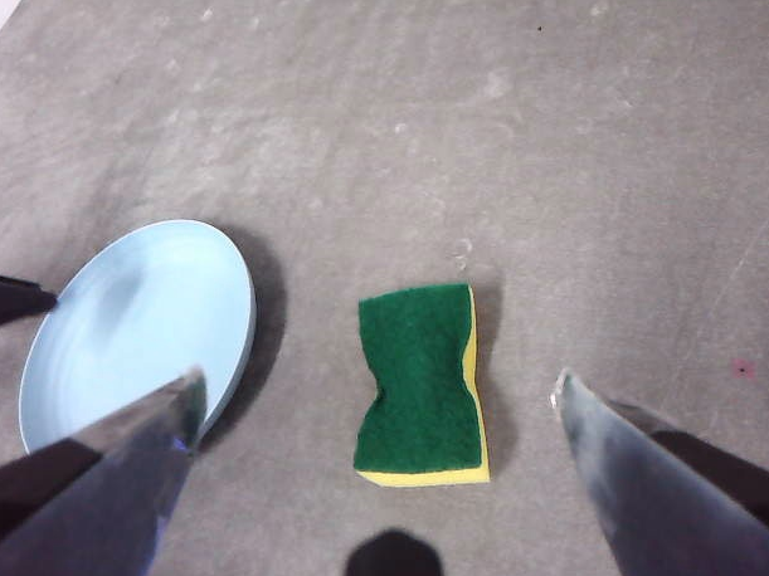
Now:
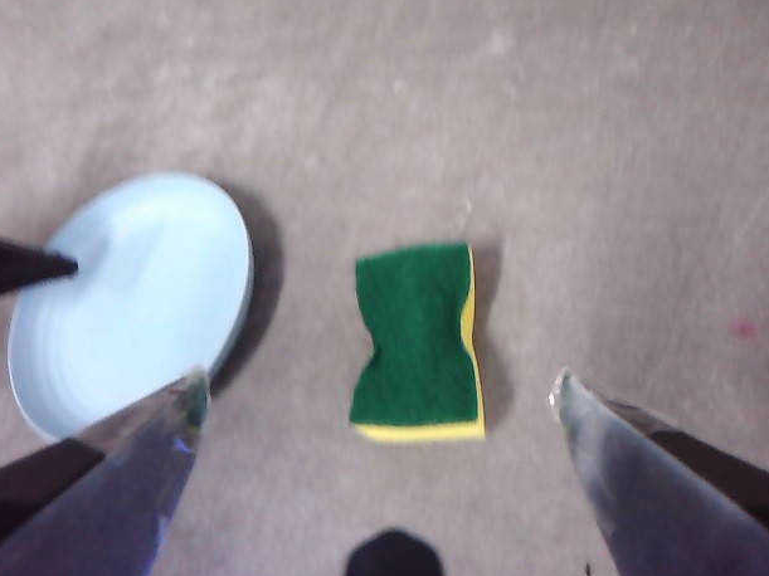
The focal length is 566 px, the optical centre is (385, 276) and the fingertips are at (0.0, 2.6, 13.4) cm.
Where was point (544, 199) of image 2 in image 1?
[543, 238]
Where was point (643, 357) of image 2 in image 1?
[645, 398]
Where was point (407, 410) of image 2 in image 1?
[411, 454]
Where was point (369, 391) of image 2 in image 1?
[373, 435]
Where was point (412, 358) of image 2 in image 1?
[415, 400]
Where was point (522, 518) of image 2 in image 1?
[530, 566]
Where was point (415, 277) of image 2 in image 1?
[417, 317]
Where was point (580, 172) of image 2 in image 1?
[578, 212]
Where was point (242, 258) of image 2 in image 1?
[244, 298]
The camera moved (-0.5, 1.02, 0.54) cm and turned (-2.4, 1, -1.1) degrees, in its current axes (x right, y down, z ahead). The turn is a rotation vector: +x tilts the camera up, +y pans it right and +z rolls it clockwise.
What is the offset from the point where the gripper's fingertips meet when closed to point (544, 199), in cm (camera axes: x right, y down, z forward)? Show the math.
Match in image 1: (543, 238)
Lens distortion: small
Without the rotation = (543, 238) rotated by (2.4, -1, 1.1) degrees = (534, 217)
Disparity in y = 217 - 199 = 18 px
Pixels from centre = 217 - 276 = -59 px
Depth = (focal length * move down - pixels from centre * move ahead) / disparity = (566 * 1.02 - (-59) * 0.54) / 18 = (577.32 - (-31.86)) / 18 = 609.18 / 18 = 33.8 cm
Right of the camera = (x - centre x) * depth / focal length = (544 - 385) * 33.8 / 566 = 9.5 cm
Down from the camera = (y - centre y) * depth / focal length = (199 - 276) * 33.8 / 566 = -4.6 cm
From the fingertips = (right, down, depth) - fingertips = (9.5, -4.6, 33.8) - (0.0, 2.6, 13.4) = (9.5, -7.2, 20.4) cm
Is that point where the fingertips would close? no
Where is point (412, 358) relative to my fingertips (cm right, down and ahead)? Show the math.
Match in image 1: (415, 400)
Lens distortion: small
Without the rotation = (415, 400) rotated by (2.4, -1, 1.1) degrees = (403, 376)
Disparity in y = 376 - 358 = 18 px
Pixels from centre = 376 - 276 = 100 px
Depth = (focal length * move down - pixels from centre * move ahead) / disparity = (566 * 1.02 - 100 * 0.54) / 18 = (577.32 - 54) / 18 = 523.32 / 18 = 29.1 cm
Right of the camera = (x - centre x) * depth / focal length = (412 - 385) * 29.1 / 566 = 1.4 cm
Down from the camera = (y - centre y) * depth / focal length = (358 - 276) * 29.1 / 566 = 4.2 cm
From the fingertips = (right, down, depth) - fingertips = (1.4, 4.2, 29.1) - (0.0, 2.6, 13.4) = (1.4, 1.6, 15.7) cm
Is that point where the fingertips would close? no
